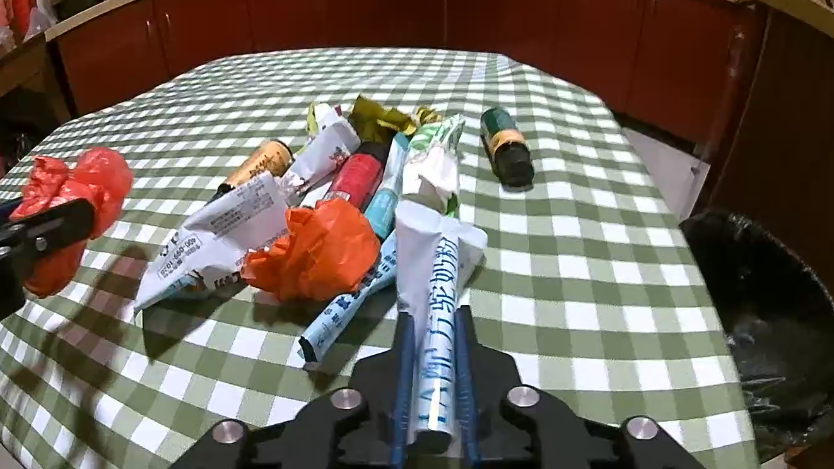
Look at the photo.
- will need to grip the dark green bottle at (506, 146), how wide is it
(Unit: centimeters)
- 2.4 cm
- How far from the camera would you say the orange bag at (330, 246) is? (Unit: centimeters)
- 14.6 cm
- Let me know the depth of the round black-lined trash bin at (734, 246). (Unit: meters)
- 0.289 m
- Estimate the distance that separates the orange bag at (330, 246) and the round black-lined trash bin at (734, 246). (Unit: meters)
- 0.355 m
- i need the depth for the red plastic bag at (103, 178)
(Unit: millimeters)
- 143 mm
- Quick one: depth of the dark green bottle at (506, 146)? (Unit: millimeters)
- 229 mm
